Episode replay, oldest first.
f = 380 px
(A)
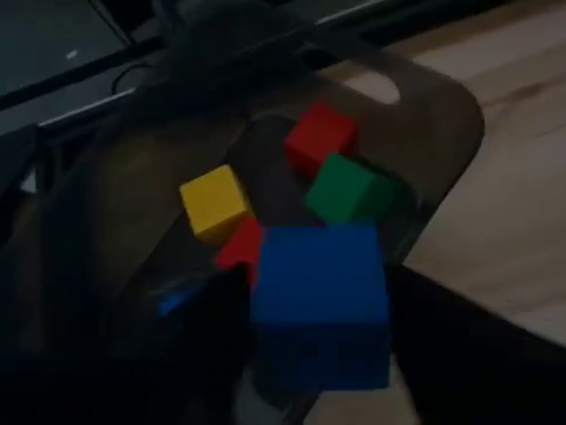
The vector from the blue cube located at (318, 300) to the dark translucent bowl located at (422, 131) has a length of 5.1 inches.
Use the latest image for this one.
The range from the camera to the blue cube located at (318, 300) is 3.3 inches.
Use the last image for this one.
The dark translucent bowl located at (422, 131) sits 7.3 inches from the camera.
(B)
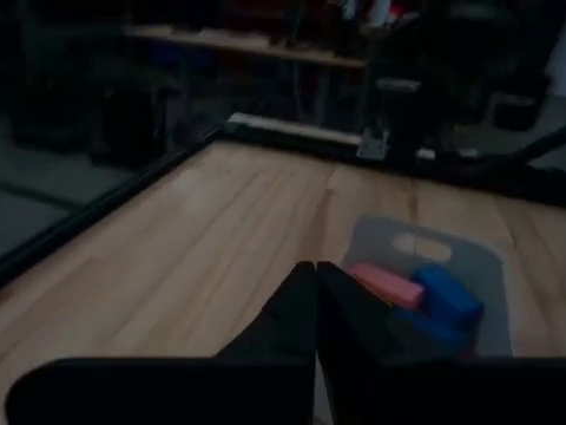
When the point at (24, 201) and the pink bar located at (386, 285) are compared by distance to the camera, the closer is the pink bar located at (386, 285).
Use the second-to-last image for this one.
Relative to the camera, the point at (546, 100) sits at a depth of 8.7 inches.
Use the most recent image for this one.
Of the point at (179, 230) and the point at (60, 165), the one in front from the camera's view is the point at (179, 230).
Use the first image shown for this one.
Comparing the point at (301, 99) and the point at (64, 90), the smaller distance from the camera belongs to the point at (301, 99).
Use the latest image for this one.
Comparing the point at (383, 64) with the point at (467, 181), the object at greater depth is the point at (467, 181).
